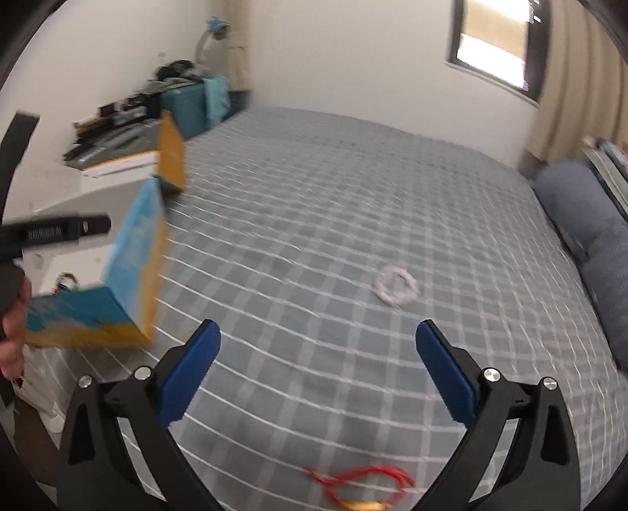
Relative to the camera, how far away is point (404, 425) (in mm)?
195

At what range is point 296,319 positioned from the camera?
0.939ft

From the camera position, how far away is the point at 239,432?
181 millimetres

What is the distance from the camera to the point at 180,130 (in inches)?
31.05

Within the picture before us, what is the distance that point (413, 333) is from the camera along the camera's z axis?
0.280 m

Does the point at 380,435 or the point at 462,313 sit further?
the point at 462,313

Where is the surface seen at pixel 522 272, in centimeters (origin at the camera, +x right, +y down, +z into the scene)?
(46.0, 3.9, 40.9)

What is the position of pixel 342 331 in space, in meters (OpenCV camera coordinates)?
(0.025, 0.090, 0.278)

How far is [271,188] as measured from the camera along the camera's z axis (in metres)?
0.549

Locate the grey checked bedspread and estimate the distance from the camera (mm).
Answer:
(353,220), 474 mm

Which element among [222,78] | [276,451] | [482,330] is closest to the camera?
[276,451]

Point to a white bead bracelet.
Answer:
(395, 286)

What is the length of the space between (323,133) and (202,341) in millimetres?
946

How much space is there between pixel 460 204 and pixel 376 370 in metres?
0.573

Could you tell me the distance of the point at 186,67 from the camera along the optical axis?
721mm

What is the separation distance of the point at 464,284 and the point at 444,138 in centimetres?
87.7

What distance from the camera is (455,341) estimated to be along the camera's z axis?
10.70 inches

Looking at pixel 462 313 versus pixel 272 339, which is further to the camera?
pixel 462 313

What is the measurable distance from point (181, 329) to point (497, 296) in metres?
0.496
